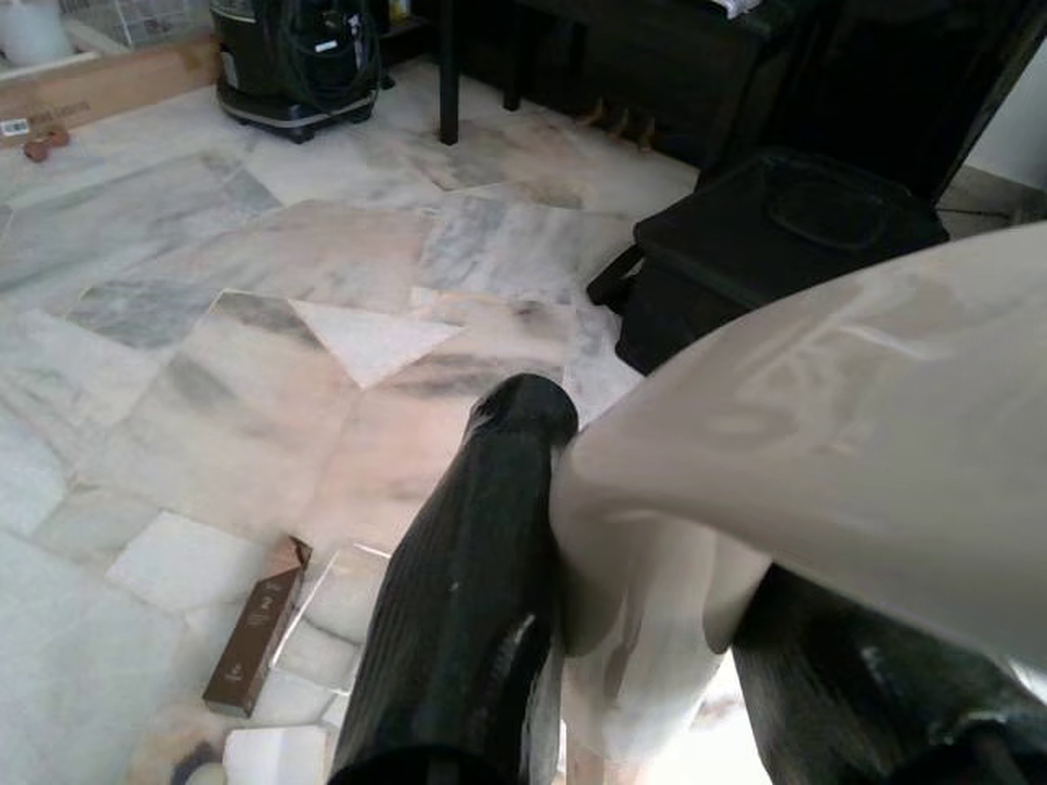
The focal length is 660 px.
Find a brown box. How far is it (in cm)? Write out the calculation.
Position in the image: (252, 640)
Opposite edges: (223, 711), (301, 541)
Apparent size = √((301 - 223)² + (711 - 541)²) = 187 px
True size ≈ 20.3 cm
Depth = focal length · true size / apparent size = 660 · 20.3 / 187 = 71.6 cm
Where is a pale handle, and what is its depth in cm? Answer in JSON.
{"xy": [787, 491], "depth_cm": 8.1}
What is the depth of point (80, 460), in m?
0.907
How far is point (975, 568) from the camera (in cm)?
6.8
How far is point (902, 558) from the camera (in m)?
0.072
